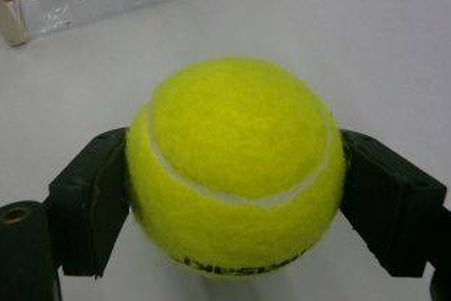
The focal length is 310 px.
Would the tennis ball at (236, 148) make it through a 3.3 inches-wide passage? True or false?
true
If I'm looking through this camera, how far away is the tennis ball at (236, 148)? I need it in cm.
around 5.6 centimetres
